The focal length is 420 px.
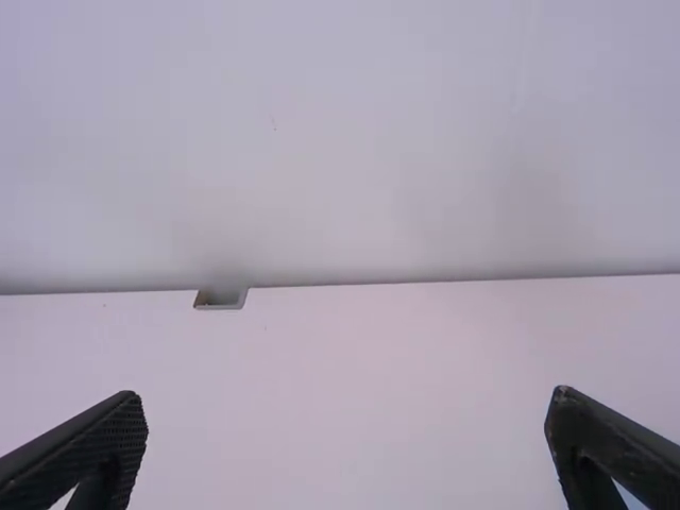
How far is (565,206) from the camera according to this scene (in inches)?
15.96

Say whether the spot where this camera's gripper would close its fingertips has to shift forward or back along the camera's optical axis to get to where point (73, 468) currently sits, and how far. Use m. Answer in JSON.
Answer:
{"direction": "back", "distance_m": 0.023}

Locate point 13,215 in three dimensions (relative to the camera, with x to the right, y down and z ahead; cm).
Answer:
(-38.7, -5.3, 48.6)

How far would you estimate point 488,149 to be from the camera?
36.9 cm

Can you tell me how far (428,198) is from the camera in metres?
0.41

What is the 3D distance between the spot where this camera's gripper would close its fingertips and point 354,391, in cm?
31.5

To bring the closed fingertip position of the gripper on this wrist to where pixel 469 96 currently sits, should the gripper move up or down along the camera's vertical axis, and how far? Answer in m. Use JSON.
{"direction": "up", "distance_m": 0.168}

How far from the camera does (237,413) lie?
398 millimetres

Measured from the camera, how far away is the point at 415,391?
387 mm

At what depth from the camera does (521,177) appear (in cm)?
38.7

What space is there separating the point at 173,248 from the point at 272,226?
134mm

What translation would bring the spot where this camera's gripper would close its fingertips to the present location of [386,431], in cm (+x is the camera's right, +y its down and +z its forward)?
(3.9, 11.6, 27.1)

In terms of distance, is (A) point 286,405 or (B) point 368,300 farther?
(B) point 368,300

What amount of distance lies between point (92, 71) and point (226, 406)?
1.062 feet

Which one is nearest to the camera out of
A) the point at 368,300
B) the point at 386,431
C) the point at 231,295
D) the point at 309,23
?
the point at 309,23

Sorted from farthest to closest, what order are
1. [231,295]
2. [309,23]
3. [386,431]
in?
[231,295] → [386,431] → [309,23]

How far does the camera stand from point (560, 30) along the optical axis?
0.975ft

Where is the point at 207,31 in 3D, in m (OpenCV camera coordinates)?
(-0.103, -0.177, 0.320)

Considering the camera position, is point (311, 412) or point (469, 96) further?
point (311, 412)

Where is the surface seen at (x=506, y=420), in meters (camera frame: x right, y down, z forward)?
(0.142, 0.138, 0.357)

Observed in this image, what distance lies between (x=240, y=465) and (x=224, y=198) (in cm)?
25.9

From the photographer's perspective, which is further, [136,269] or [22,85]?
[136,269]

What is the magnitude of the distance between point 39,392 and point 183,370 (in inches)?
6.37

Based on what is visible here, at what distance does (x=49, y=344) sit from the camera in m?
0.49

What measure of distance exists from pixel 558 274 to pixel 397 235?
19.1 cm

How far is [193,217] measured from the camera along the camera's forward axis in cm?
46.1

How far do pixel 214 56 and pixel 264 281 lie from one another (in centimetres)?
27.2
